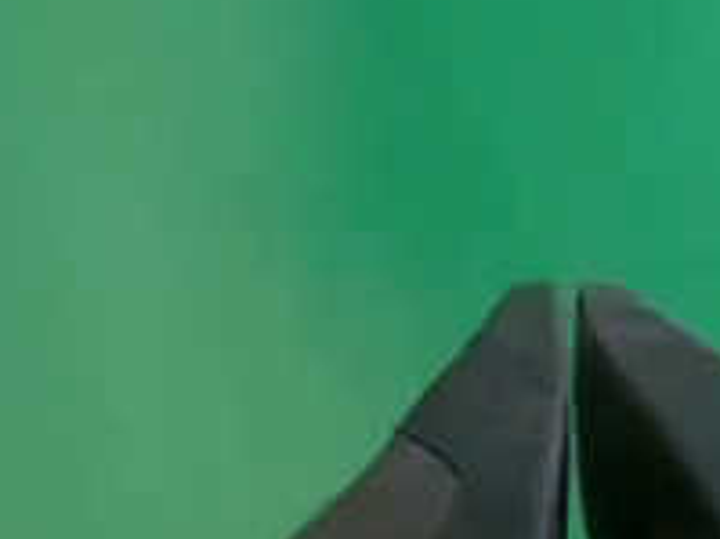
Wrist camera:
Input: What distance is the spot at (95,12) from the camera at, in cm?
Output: 29.1 cm
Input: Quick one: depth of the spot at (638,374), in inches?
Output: 3.3 in
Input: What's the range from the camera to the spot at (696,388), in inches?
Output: 3.2 in
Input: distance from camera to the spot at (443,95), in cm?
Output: 27.0 cm
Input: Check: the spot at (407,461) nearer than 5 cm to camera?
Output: nope
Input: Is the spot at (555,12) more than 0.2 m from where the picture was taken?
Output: yep
